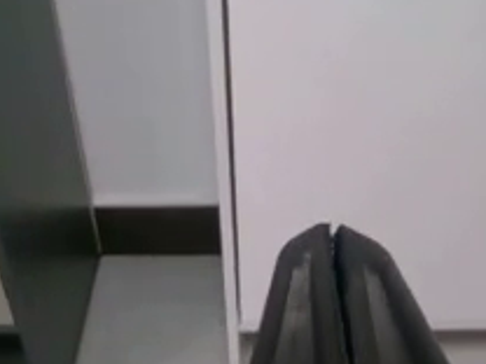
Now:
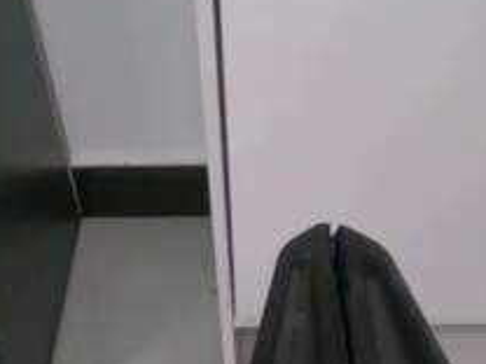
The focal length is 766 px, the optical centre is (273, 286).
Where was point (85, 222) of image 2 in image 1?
[104, 260]
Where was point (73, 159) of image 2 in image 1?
[95, 200]
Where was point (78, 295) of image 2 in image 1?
[97, 322]
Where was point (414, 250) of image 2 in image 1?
[397, 256]
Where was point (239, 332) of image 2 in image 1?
[243, 339]
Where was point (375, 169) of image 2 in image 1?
[359, 178]
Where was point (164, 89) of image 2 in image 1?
[178, 137]
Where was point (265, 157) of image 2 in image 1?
[265, 167]
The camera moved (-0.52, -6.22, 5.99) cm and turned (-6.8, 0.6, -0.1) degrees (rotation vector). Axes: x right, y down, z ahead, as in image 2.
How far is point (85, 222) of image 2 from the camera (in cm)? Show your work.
Same point in image 1: (104, 260)
Lens distortion: small
Without the rotation = (104, 260) rotated by (6.8, -0.6, 0.1) degrees = (94, 168)
Disparity in y = 168 - 222 = -54 px
Pixels from centre = 168 - 286 = -118 px
Depth = (focal length * move down - pixels from centre * move ahead) / disparity = (766 * (-6.22) - (-118) * 5.99) / (-54) = (-4764.52 - (-706.82)) / (-54) = -4057.7 / (-54) = 75.1 cm
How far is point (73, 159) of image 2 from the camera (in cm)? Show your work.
Same point in image 1: (95, 200)
Lens distortion: small
Without the rotation = (95, 200) rotated by (6.8, -0.6, 0.1) degrees = (83, 106)
Disparity in y = 106 - 159 = -53 px
Pixels from centre = 106 - 286 = -180 px
Depth = (focal length * move down - pixels from centre * move ahead) / disparity = (766 * (-6.22) - (-180) * 5.99) / (-53) = (-4764.52 - (-1078.2)) / (-53) = -3686.32 / (-53) = 69.6 cm
